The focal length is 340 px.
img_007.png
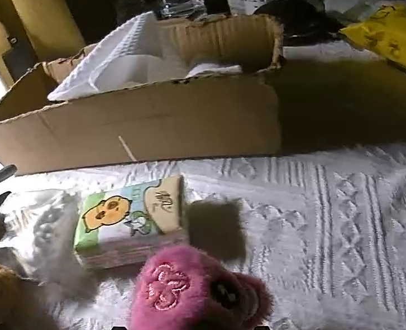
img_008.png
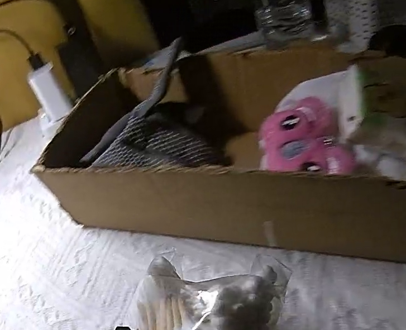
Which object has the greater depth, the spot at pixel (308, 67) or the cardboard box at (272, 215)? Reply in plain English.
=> I think the spot at pixel (308, 67).
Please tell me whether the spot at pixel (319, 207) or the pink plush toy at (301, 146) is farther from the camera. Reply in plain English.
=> My answer is the pink plush toy at (301, 146).
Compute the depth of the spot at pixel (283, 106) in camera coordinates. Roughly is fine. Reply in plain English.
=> 25 centimetres, roughly.
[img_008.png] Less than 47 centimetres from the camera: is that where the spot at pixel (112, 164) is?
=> yes
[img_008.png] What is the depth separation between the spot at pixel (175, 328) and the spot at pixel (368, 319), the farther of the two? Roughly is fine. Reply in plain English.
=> Roughly 5 centimetres farther from the camera.
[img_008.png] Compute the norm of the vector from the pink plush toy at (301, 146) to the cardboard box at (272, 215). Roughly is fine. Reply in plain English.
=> 5 centimetres
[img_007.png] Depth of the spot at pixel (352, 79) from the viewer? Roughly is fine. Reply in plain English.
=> It's 30 centimetres away.
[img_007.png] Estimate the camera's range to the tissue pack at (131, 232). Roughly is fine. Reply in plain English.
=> I'd say 17 centimetres.
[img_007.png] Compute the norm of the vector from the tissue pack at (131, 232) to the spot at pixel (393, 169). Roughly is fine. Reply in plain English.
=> My estimate is 17 centimetres.
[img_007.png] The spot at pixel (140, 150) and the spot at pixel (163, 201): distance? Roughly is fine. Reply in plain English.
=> I'd say 8 centimetres.
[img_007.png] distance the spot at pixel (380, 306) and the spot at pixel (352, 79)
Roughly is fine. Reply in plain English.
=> Around 23 centimetres, point to point.
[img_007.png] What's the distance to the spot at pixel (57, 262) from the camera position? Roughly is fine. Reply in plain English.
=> Roughly 18 centimetres from the viewpoint.
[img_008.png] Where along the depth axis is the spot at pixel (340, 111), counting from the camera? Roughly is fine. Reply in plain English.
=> It's about 19 centimetres away.
